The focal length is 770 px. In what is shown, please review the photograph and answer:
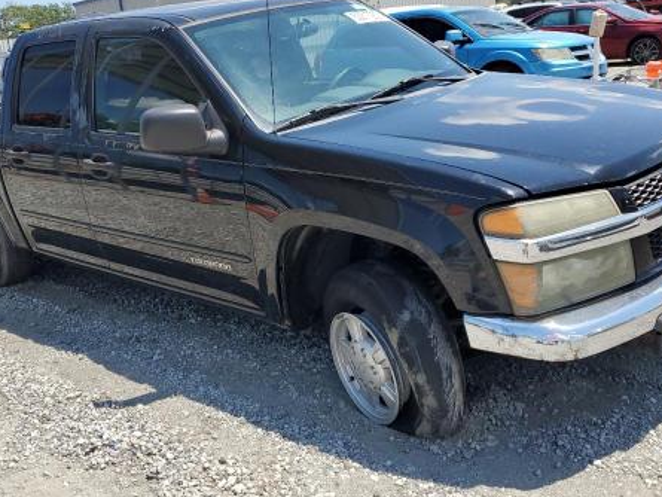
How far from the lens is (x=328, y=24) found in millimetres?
4342

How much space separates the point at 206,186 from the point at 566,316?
1.78 meters

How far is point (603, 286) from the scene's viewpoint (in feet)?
9.60

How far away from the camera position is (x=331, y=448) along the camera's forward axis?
3389 mm

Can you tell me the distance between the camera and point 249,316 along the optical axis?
3.93 meters

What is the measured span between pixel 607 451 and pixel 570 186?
1.15m

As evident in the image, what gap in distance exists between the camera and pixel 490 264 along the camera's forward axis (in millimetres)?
2810

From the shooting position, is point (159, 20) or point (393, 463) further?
point (159, 20)

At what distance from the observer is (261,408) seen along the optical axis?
12.4ft

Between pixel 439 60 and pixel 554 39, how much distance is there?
25.6 feet

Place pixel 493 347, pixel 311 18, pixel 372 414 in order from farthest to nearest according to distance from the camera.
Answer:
1. pixel 311 18
2. pixel 372 414
3. pixel 493 347

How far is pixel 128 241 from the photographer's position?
4.40m

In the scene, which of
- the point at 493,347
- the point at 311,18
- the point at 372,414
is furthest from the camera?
the point at 311,18

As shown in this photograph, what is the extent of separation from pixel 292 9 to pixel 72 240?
2018 millimetres

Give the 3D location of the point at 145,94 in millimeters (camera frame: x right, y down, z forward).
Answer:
(-988, -819, 4050)

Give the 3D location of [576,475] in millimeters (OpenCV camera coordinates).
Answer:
(948, 879, 3086)

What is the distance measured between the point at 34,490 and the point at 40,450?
1.12 ft

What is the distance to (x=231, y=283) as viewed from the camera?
3.87 metres

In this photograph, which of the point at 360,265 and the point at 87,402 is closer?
the point at 360,265

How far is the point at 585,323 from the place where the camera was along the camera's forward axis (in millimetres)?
2828

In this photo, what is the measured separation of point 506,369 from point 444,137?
1325 mm

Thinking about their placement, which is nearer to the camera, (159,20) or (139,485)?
(139,485)

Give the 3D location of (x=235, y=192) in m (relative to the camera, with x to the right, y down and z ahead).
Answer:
(-0.45, -0.26, 3.61)
